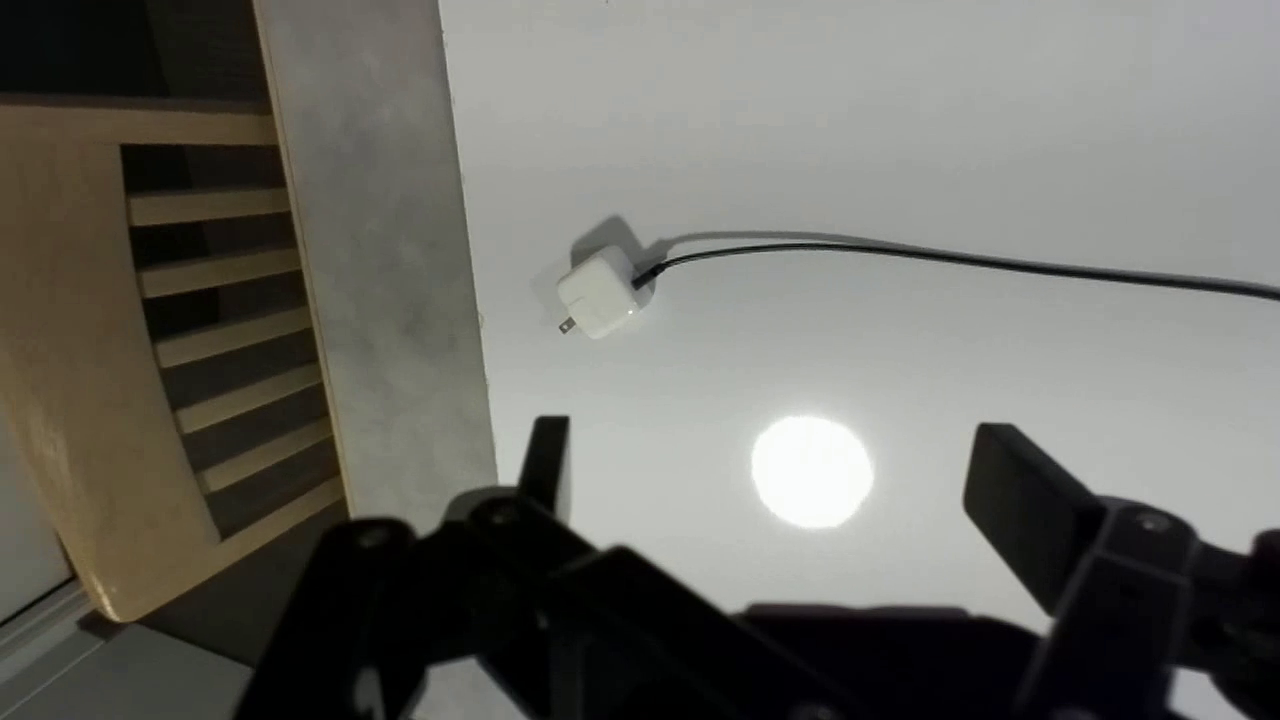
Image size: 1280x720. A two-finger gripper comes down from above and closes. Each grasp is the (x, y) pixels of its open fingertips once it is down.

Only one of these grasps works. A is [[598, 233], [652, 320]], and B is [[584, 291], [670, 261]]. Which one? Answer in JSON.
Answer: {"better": "A", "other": "finger_hits_object"}

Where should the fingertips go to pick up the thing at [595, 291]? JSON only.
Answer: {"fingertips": [[592, 234], [652, 321]]}

